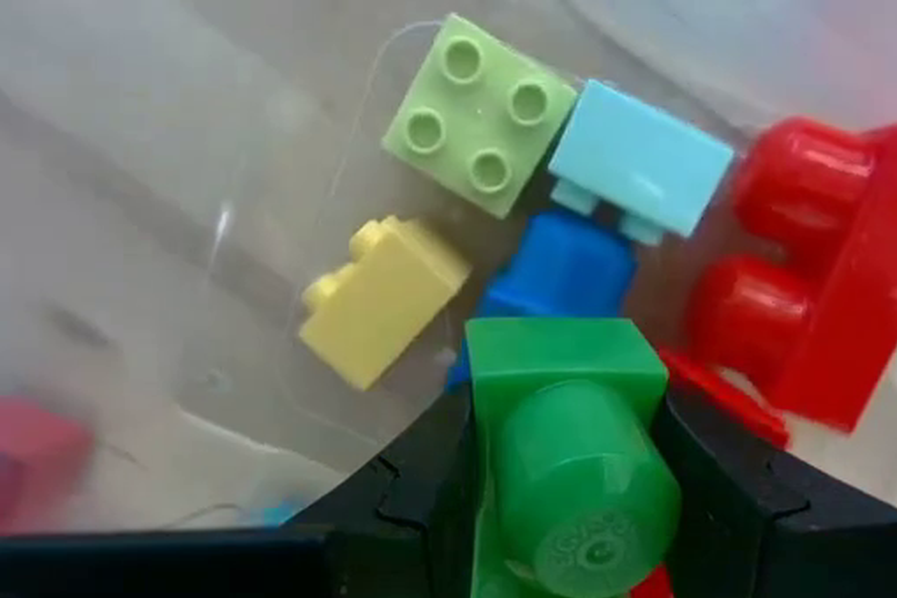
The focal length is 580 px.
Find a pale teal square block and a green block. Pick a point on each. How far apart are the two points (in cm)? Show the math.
Pale teal square block: at (637, 159), depth ≈ 11.6 cm
Green block: at (485, 106), depth ≈ 12.1 cm
Gap in the image plane ≈ 3.3 cm
Depth gap = 12.1 − 11.6 = 0.5 cm
Total distance = √(gap in the image plane² + depth gap²) = √(3.3² + 0.5²) = 3.3 cm
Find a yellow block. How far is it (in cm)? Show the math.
Position in the image: (374, 300)
Edges: (343, 266), (419, 332)
Size in the image = √((419 − 343)² + (332 − 266)²) = 101 px
Actual size ≈ 2.2 cm
Distance = focal length × actual size / size in the image = 580 × 2.2 / 101 = 12.6 cm
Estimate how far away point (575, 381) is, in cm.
9.2
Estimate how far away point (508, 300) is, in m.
0.126
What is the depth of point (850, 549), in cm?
4.8
